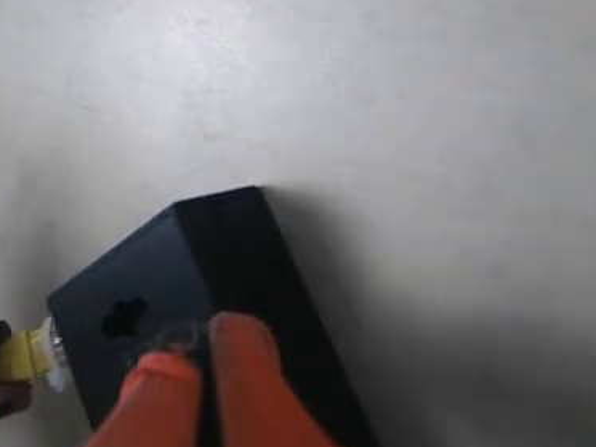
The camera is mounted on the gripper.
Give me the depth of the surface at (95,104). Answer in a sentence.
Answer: Measured from the camera, the surface at (95,104) is 18.5 centimetres away.
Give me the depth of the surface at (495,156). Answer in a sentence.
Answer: Measured from the camera, the surface at (495,156) is 12.3 centimetres away.
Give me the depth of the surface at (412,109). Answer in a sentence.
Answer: Measured from the camera, the surface at (412,109) is 13.1 centimetres away.
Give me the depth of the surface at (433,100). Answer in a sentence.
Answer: Measured from the camera, the surface at (433,100) is 12.8 centimetres away.
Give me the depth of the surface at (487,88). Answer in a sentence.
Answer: Measured from the camera, the surface at (487,88) is 12.3 centimetres away.
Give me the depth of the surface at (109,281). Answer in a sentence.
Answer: Measured from the camera, the surface at (109,281) is 15.0 centimetres away.
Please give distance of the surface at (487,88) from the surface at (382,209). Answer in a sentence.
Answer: The surface at (487,88) and the surface at (382,209) are 2.8 centimetres apart.
